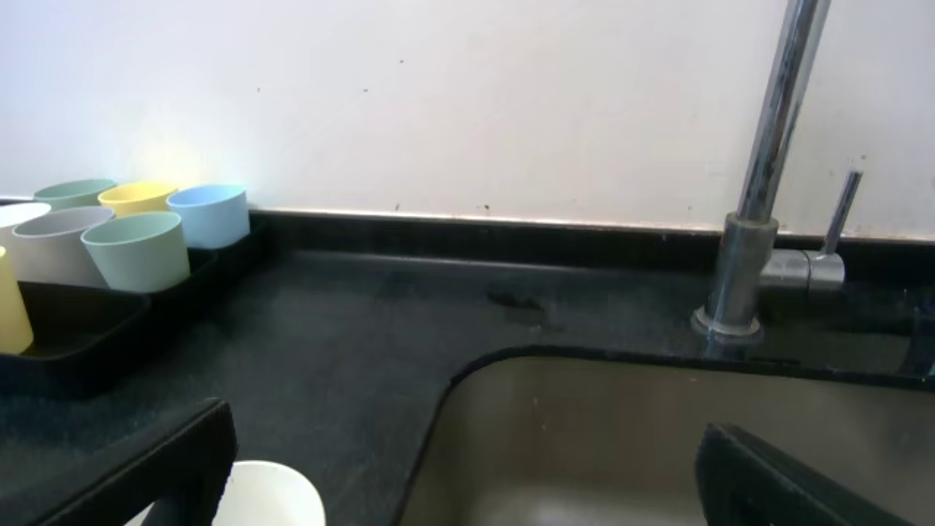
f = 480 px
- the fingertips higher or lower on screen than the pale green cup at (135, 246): lower
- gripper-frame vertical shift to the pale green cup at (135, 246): 9.6 cm down
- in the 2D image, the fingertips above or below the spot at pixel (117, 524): above
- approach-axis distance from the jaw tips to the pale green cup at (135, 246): 28.3 cm
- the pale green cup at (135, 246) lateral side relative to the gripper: left
